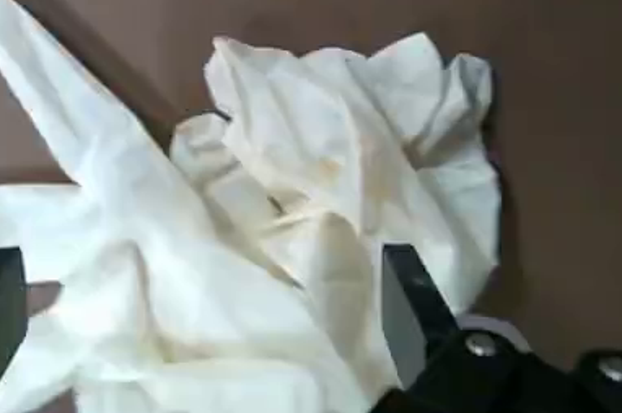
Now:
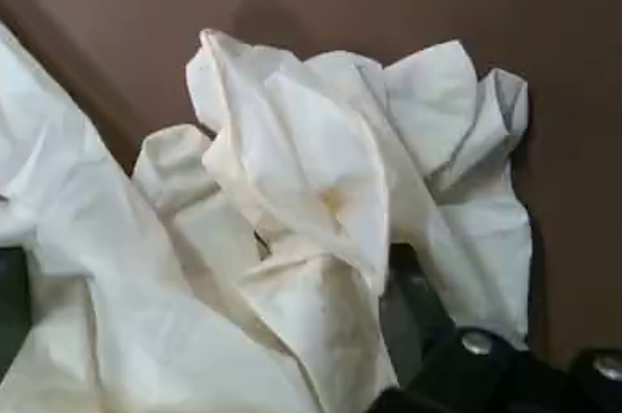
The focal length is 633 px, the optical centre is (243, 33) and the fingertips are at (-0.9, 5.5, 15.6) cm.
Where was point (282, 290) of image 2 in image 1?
[292, 240]
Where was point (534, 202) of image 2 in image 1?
[502, 162]
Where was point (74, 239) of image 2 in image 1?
[128, 209]
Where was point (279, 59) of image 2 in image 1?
[279, 57]
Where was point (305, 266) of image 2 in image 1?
[309, 221]
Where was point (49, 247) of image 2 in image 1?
[110, 217]
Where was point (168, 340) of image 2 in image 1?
[204, 284]
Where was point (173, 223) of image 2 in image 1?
[205, 191]
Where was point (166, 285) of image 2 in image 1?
[201, 241]
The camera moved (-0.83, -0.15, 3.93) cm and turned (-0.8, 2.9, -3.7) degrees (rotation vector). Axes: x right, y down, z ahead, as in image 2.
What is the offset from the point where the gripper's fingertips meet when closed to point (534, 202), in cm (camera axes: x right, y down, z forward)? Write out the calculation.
Match in image 1: (502, 162)
Lens distortion: small
Corrected for the turn = (502, 162) rotated by (0.8, -2.9, 3.7) degrees = (456, 166)
Shift in x = 456 - 534 = -78 px
Pixels from centre = 456 - 243 = 213 px
Depth = (focal length × move right - pixels from centre × move ahead) / shift = (633 × (-0.83) - 213 × 3.93) / (-78) = (-525.39 - 837.09) / (-78) = -1362.48 / (-78) = 17.5 cm
Right of the camera = (x - centre x) × depth / focal length = (534 - 243) × 17.5 / 633 = 8.0 cm
Down from the camera = (y - centre y) × depth / focal length = (202 - 33) × 17.5 / 633 = 4.7 cm
From the fingertips = (right, down, depth) - fingertips = (8.0, 4.7, 17.5) - (-0.9, 5.5, 15.6) = (8.9, -0.8, 1.9) cm
Would closing now pinch that exact spot? no
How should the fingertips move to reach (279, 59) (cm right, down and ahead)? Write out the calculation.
Match in image 1: (279, 57)
Lens distortion: small
Corrected for the turn = (279, 57) rotated by (0.8, -2.9, 3.7) degrees = (246, 49)
Shift in x = 246 - 279 = -33 px
Pixels from centre = 246 - 243 = 3 px
Depth = (focal length × move right - pixels from centre × move ahead) / shift = (633 × (-0.83) - 3 × 3.93) / (-33) = (-525.39 - 11.79) / (-33) = -537.18 / (-33) = 16.3 cm
Right of the camera = (x - centre x) × depth / focal length = (279 - 243) × 16.3 / 633 = 0.9 cm
Down from the camera = (y - centre y) × depth / focal length = (59 - 33) × 16.3 / 633 = 0.7 cm
From the fingertips = (right, down, depth) - fingertips = (0.9, 0.7, 16.3) - (-0.9, 5.5, 15.6) = (1.8, -4.8, 0.7) cm
Would closing now pinch that exact spot? no
